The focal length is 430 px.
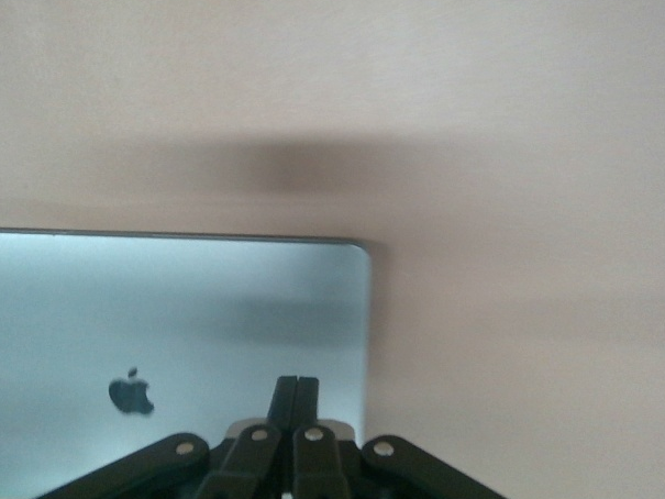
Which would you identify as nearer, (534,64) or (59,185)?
(534,64)

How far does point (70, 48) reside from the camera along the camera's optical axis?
222mm

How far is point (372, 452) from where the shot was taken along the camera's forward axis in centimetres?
10.8

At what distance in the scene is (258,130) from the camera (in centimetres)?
22.8

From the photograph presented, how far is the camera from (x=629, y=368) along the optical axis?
0.843ft

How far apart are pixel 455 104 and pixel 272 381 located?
0.633 ft

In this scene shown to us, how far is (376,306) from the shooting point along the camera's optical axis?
10.03 inches

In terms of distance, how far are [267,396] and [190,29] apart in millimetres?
215

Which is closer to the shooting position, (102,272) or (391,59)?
(391,59)

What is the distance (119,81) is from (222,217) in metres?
0.090

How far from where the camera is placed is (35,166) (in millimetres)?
243

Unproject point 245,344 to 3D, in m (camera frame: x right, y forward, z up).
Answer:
(-0.053, 0.259, -0.058)

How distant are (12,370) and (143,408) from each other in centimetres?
9.1

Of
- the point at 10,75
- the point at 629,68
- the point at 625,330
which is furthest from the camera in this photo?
the point at 625,330

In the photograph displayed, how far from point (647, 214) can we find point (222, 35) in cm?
24.4

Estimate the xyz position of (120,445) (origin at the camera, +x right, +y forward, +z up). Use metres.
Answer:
(-0.148, 0.292, -0.136)

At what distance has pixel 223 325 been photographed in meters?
0.256

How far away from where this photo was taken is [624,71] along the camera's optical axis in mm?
208

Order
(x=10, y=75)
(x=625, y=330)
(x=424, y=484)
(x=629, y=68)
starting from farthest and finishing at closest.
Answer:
(x=625, y=330), (x=10, y=75), (x=629, y=68), (x=424, y=484)

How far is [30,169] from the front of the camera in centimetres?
24.4

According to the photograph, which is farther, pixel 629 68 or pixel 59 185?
pixel 59 185

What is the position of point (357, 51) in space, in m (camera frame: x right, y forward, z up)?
(0.013, 0.213, 0.100)

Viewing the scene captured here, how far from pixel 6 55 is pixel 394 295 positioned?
0.251m
